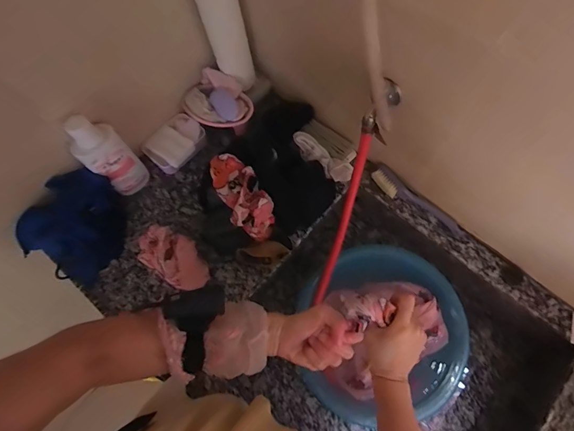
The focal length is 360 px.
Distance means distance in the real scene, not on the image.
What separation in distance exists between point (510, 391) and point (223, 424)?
0.649m

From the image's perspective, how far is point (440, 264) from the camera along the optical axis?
0.917 m

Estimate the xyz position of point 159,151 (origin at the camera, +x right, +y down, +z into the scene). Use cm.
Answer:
(-27.7, -13.9, 81.5)

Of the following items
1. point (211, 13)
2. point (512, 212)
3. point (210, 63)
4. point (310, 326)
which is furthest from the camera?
point (210, 63)

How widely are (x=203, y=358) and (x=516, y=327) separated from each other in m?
0.771

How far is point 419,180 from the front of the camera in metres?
0.718

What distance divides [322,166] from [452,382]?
0.503 metres

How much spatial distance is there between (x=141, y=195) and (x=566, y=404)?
93.0 centimetres

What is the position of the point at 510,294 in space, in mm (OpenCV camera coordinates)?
(452, 159, 693)

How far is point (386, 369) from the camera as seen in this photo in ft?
1.584

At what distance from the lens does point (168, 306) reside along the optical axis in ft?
1.470

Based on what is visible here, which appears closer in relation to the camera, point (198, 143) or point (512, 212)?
point (512, 212)

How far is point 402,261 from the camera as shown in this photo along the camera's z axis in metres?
0.791

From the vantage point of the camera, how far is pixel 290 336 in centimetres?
49.2

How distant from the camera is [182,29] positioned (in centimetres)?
70.2

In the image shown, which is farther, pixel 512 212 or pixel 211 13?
pixel 211 13

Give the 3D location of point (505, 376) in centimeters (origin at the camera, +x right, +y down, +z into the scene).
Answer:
(49.5, 36.3, 77.8)

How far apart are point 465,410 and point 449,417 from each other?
3.9 cm

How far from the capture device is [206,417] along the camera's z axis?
48.9 cm

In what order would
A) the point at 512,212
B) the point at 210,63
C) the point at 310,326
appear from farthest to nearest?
the point at 210,63 > the point at 512,212 > the point at 310,326

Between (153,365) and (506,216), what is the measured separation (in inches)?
24.62

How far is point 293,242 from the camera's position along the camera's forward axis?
73.8 centimetres

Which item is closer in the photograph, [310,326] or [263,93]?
[310,326]
